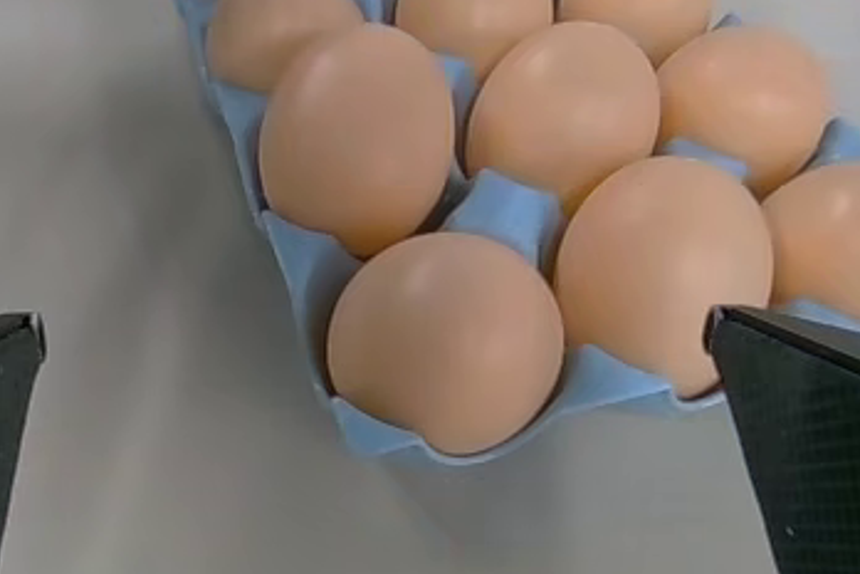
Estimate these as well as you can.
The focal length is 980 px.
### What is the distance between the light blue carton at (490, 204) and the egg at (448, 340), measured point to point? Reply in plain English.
Between the light blue carton at (490, 204) and the egg at (448, 340), the distance is 4.4 cm.

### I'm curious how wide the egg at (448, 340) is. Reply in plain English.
The estimated width of the egg at (448, 340) is 4.0 cm.

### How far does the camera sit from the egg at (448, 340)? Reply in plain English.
Looking through the camera, the egg at (448, 340) is about 16.5 cm away.

